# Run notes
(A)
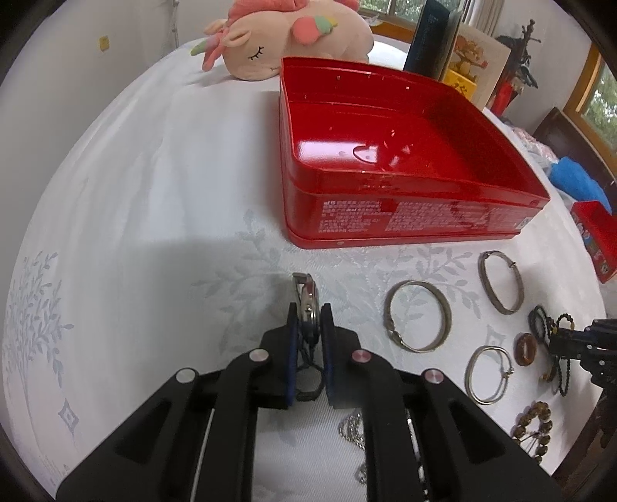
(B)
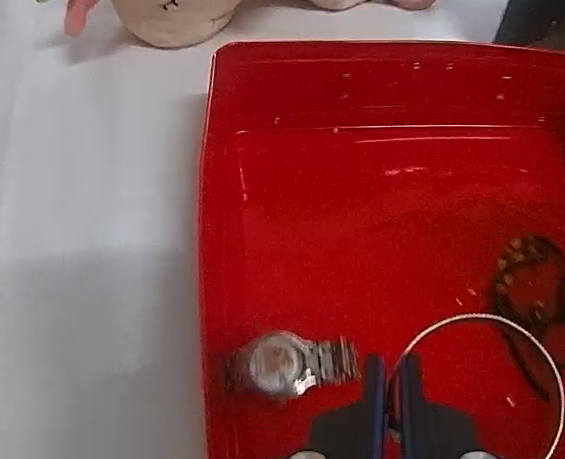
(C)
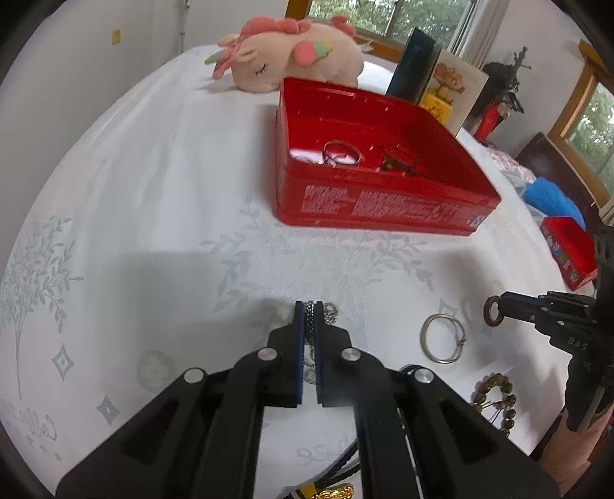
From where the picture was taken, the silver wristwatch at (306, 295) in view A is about 12.3 cm away.
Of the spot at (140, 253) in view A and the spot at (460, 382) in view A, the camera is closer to the spot at (460, 382) in view A.
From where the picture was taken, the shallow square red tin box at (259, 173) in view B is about 28.7 cm away.
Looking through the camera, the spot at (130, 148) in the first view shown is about 20.7 cm away.
